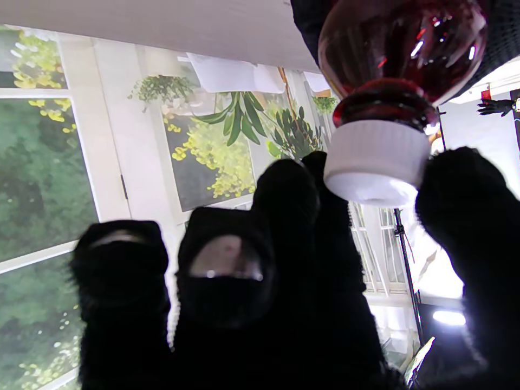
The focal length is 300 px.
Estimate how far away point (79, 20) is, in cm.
38.1
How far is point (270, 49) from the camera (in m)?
0.622
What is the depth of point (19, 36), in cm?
37.5
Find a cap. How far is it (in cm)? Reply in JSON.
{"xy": [376, 163], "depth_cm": 8.0}
